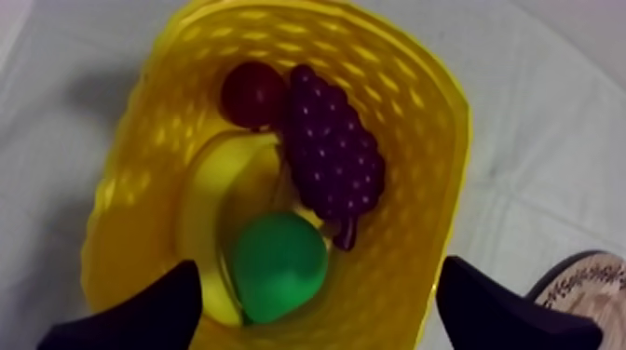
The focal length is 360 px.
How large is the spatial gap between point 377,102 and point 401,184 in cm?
6.2

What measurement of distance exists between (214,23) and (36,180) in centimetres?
21.0

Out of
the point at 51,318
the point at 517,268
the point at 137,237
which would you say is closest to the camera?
the point at 137,237

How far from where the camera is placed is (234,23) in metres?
0.218

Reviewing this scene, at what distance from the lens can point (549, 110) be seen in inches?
13.21

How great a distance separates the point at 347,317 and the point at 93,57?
30.4 centimetres

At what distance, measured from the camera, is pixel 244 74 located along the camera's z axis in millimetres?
256

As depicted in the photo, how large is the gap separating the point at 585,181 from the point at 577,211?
0.040m

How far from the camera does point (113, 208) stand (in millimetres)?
167

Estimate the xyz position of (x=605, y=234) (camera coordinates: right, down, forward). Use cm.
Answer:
(36.0, 6.9, 33.2)

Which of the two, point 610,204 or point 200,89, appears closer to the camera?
point 200,89

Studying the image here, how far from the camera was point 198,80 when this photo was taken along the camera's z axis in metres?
0.238

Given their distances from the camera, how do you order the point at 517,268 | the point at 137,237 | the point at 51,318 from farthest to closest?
the point at 517,268
the point at 51,318
the point at 137,237

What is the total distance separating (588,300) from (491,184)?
0.675 ft

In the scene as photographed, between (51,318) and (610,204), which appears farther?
(610,204)

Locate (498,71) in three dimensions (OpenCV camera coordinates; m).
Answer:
(0.195, -0.113, 0.331)

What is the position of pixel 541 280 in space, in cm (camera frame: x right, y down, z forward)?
(24.2, 10.8, 31.4)

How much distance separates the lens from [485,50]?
331mm

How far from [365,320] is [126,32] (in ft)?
1.015

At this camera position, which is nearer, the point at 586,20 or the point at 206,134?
the point at 206,134

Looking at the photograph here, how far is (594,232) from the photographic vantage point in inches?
12.97

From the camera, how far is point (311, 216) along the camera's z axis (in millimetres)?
272

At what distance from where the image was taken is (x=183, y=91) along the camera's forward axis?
0.222 metres
